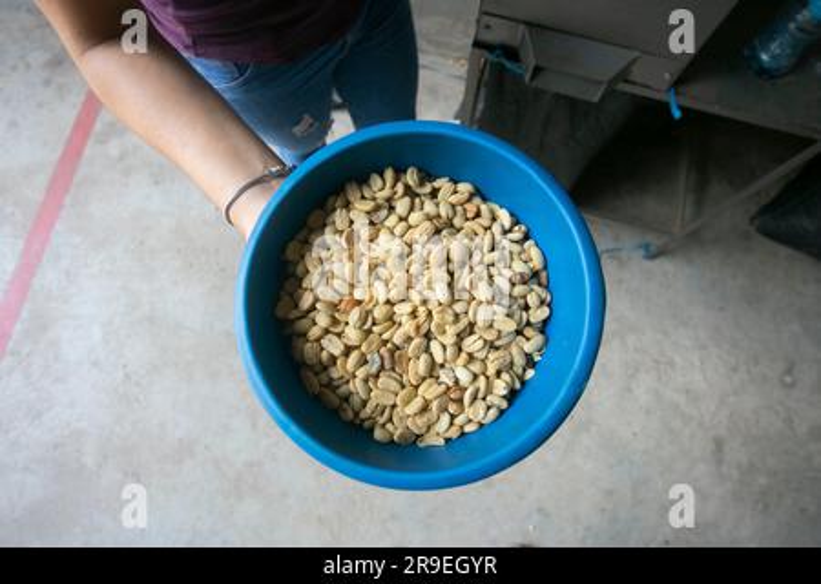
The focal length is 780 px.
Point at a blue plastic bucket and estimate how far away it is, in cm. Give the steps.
Location: (561, 327)
Edges: (290, 437), (553, 181)
Span in the image = √((553 - 290)² + (437 - 181)²) = 367 px
Real span ≈ 20.5 cm
Depth = focal length × real span / span in the image = 780 × 20.5 / 367 = 43.6 cm
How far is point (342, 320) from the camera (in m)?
0.459
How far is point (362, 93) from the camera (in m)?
0.562
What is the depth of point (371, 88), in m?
0.556
